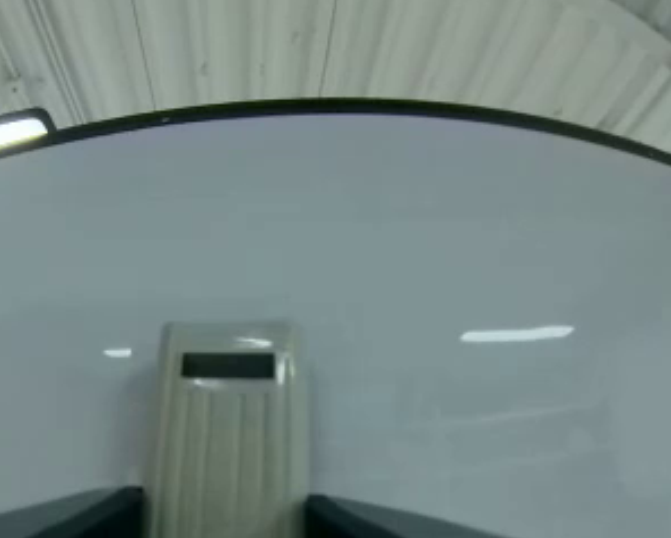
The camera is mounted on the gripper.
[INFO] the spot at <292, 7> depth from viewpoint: 1184 millimetres
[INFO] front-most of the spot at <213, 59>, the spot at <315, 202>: the spot at <315, 202>
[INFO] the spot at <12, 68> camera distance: 967 millimetres
